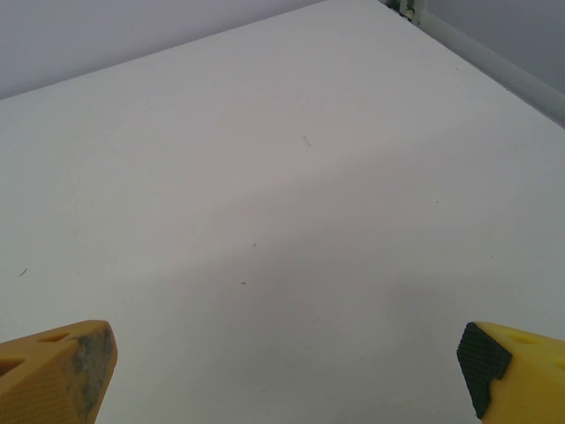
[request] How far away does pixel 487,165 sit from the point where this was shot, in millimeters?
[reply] 214
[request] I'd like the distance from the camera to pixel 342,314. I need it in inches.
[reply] 6.6
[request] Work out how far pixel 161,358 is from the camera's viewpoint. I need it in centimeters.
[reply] 16.9
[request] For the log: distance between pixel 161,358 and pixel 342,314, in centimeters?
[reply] 9.2
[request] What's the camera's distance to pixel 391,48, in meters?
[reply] 0.324
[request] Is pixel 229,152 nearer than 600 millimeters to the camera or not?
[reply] Yep.
